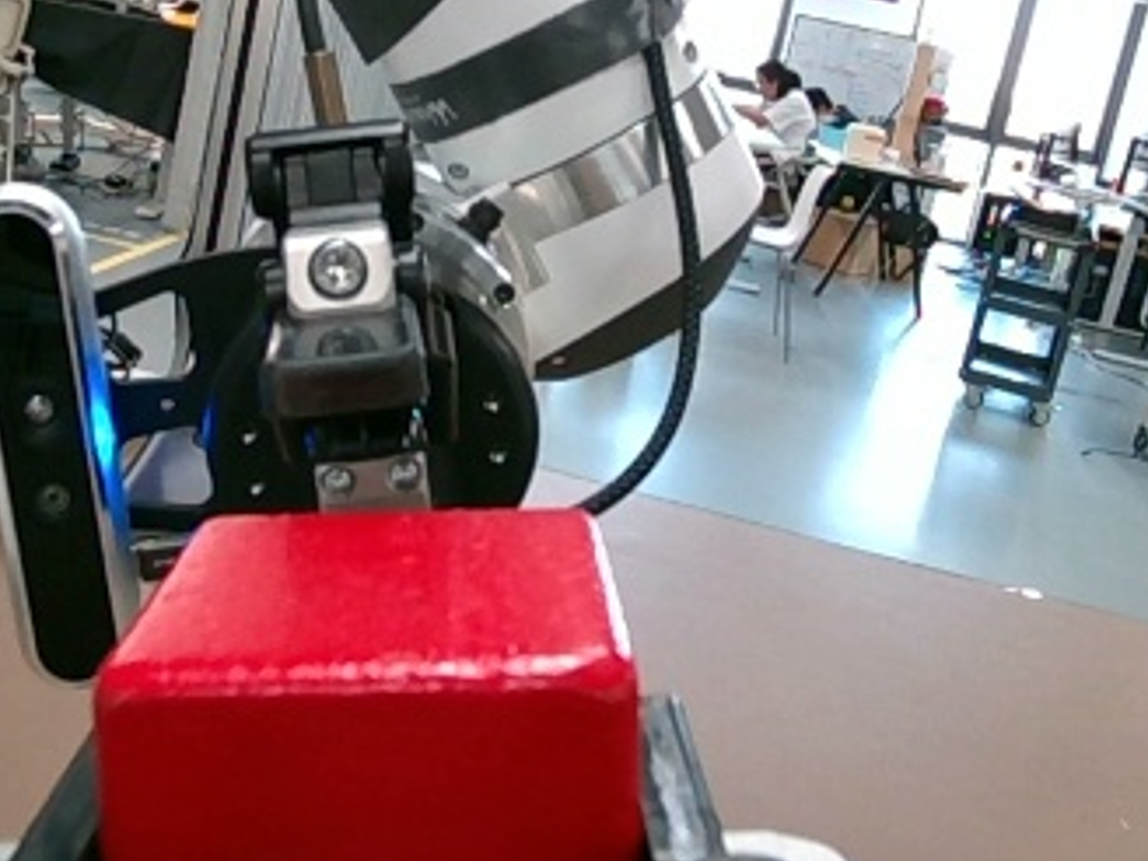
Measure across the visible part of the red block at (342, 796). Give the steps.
Real span ≈ 5.1 cm
Edge pixels: (99, 796), (642, 796)
Span in pixels = 642 - 99 = 543 px
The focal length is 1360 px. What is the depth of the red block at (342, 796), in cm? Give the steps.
Depth = focal length · real span / span in pixels = 1360 · 5.1 / 543 = 12.8 cm
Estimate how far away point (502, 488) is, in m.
0.34
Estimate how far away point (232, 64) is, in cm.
130.6
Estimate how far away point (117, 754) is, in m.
0.13
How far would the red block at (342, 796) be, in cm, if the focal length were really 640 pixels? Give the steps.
Depth = focal length · real span / span in pixels = 640 · 5.1 / 543 = 6.0 cm
